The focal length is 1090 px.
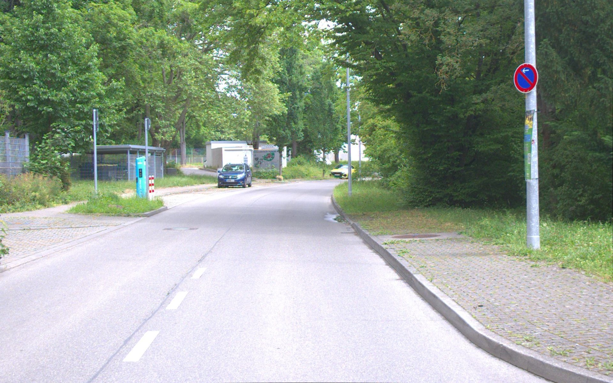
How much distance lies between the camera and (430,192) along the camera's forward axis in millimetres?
31730

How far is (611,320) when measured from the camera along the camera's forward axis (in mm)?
9796

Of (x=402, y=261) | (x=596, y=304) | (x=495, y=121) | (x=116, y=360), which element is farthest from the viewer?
(x=495, y=121)

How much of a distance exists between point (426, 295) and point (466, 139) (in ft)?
57.9

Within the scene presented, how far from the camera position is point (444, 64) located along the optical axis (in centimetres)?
2906

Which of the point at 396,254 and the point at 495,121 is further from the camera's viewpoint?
the point at 495,121

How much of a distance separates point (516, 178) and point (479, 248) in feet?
41.7

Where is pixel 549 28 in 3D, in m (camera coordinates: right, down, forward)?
(4.31, -2.78, 19.27)

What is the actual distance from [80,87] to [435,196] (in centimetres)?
1390

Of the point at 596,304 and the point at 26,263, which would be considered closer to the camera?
the point at 596,304

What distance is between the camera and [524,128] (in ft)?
96.5

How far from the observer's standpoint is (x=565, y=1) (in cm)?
1867

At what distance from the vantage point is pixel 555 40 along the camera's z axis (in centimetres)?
1986

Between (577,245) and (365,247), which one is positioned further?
(365,247)

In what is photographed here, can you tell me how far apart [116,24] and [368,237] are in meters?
32.0

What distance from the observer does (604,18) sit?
59.9 feet

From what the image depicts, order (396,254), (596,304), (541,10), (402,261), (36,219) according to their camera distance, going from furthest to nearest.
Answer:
(36,219) → (541,10) → (396,254) → (402,261) → (596,304)

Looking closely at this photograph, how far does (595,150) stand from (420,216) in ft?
28.7

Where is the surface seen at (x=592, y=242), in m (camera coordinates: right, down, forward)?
(4.27, 0.81, 16.23)

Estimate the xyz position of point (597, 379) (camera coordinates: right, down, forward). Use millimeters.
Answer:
(2009, 1307, 7506)

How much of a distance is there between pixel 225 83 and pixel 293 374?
7009 cm

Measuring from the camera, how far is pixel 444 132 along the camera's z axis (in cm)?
2997

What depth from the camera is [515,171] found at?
97.9 feet
